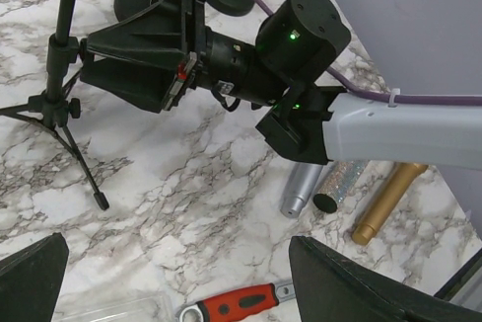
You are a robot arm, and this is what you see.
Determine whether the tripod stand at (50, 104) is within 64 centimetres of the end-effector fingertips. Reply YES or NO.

YES.

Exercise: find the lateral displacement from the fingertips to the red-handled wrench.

Right: 4.3 centimetres.

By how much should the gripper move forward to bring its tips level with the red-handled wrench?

11.0 centimetres.

